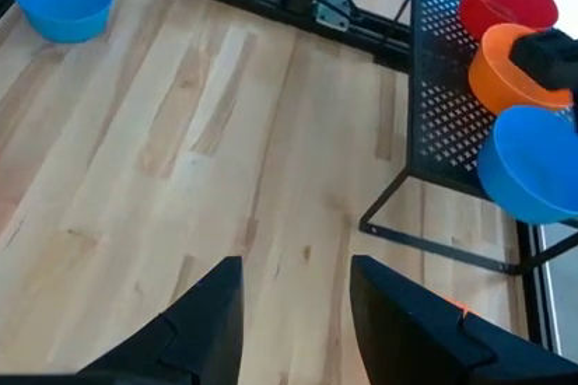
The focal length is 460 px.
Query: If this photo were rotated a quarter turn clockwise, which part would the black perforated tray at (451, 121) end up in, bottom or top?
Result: bottom
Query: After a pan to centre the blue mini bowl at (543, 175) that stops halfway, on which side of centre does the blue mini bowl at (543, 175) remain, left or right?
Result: right
